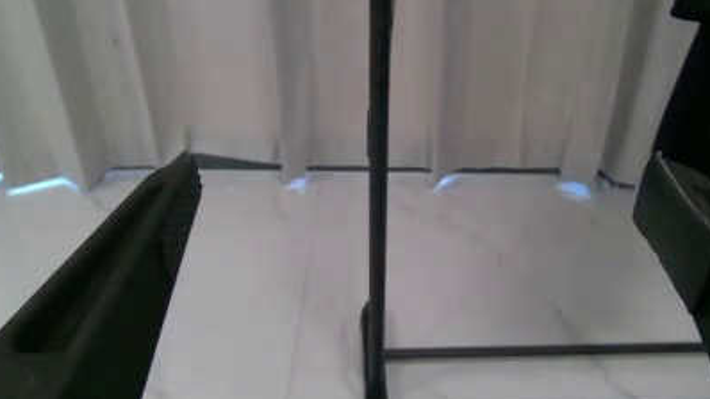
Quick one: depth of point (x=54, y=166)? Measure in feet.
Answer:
Roughly 5.1 feet
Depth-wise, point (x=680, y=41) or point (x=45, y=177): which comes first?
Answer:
Point (x=680, y=41)
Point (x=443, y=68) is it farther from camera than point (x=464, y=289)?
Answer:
Yes
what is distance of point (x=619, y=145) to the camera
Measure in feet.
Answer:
Roughly 5.1 feet
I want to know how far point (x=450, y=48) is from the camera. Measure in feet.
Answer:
Roughly 4.9 feet
